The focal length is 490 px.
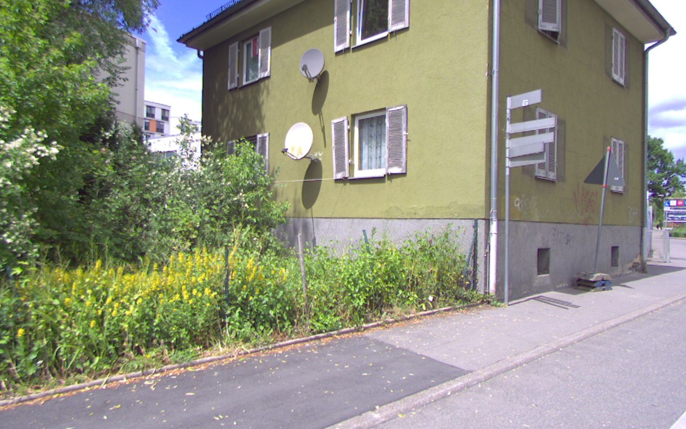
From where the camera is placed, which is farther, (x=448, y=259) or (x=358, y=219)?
(x=358, y=219)

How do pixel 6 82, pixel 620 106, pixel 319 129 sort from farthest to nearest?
1. pixel 620 106
2. pixel 319 129
3. pixel 6 82

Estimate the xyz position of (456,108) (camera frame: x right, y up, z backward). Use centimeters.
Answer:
(200, 181, -886)

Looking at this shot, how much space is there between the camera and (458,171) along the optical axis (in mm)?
8809

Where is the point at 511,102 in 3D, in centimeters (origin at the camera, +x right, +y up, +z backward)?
(280, 180, -847)

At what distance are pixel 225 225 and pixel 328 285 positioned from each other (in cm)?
212

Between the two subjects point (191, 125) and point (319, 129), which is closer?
point (191, 125)

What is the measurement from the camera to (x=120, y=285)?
476cm

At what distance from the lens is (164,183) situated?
7.83 m

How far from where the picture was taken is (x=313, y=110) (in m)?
11.5

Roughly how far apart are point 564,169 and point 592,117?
2.02 m

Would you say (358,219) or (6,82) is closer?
(6,82)

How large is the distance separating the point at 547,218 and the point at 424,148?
294cm

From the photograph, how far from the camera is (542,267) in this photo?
10484 millimetres

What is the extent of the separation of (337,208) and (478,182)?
3382 millimetres

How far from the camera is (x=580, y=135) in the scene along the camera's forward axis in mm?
11438

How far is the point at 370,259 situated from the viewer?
6897 mm

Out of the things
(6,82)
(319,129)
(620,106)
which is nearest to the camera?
(6,82)

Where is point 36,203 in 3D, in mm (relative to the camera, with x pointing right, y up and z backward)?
(-3363, 119, -5022)

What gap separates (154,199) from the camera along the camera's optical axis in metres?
8.17

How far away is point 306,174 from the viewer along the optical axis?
38.1ft

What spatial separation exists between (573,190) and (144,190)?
8917 mm

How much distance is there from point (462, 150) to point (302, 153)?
12.3 ft
